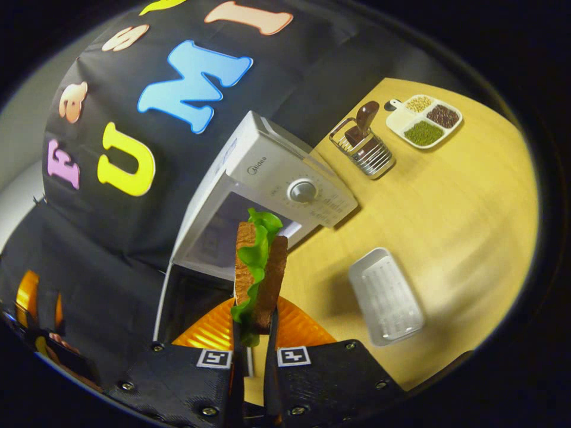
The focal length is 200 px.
the ruffled green lettuce leaf at column 257, row 256 ↔ the white microwave oven at column 282, row 178 distance ... 186 millimeters.
estimated depth of the surface at column 239, row 158 ... 236 millimeters.
camera proximity the surface at column 236, row 353 vs the surface at column 111, row 243 ... The surface at column 236, row 353.
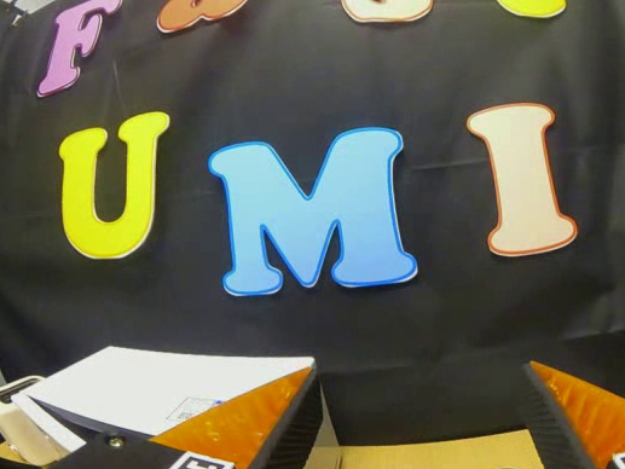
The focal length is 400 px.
the surface at column 577, row 456 ↔ the surface at column 308, row 111 distance ... 674 millimeters.
estimated depth of the surface at column 308, row 111 ... 659 millimeters.
camera proximity the surface at column 145, row 262 vs the surface at column 577, row 399 ... The surface at column 577, row 399.
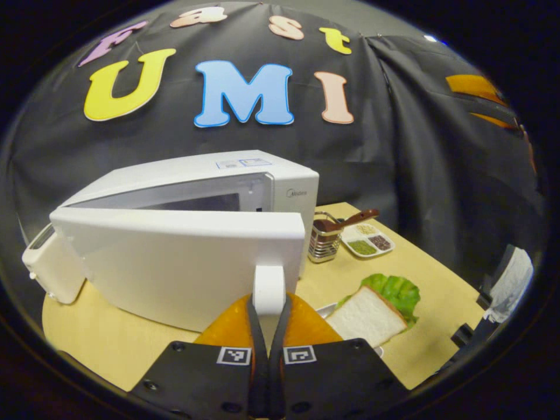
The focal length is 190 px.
the surface at column 307, row 286 ↔ the white microwave at column 291, row 186 distance ... 271 millimeters.
estimated depth of the surface at column 210, row 97 ... 478 millimeters.
camera proximity the surface at column 282, row 182 vs the surface at column 265, row 248 ... The surface at column 265, row 248.
